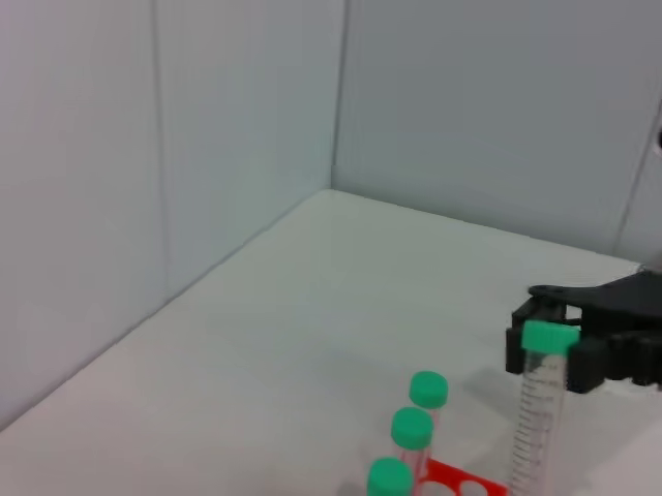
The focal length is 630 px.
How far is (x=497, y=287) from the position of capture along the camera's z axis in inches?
27.34

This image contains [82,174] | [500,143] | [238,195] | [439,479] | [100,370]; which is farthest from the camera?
[500,143]

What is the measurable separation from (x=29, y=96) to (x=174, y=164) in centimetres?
16.8

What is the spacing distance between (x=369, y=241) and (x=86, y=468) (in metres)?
0.429

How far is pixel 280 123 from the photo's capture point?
712 millimetres

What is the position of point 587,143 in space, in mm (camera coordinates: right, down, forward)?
(312, -128, 755)

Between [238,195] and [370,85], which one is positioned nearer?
[238,195]

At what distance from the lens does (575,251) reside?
79.6 cm

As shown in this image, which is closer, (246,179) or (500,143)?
(246,179)

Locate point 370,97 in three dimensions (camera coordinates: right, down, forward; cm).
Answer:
(6.1, -20.2, 83.1)

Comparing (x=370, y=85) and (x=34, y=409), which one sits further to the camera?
(x=370, y=85)

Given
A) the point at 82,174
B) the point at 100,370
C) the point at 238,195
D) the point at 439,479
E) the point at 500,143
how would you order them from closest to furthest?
the point at 439,479, the point at 82,174, the point at 100,370, the point at 238,195, the point at 500,143

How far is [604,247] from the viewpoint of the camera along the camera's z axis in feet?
2.629

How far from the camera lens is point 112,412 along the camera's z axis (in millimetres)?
472

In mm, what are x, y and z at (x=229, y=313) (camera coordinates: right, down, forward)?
(-91, 60, 600)

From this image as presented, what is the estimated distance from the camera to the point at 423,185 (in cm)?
85.6

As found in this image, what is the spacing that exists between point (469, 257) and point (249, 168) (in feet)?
0.923

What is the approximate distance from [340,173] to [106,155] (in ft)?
1.538

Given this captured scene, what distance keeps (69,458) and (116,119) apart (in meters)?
0.240

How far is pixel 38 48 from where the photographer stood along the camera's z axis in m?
0.382

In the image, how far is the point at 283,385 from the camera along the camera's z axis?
0.518 meters

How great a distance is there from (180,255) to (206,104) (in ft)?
0.471

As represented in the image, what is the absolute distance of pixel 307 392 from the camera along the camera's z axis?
1.687 feet
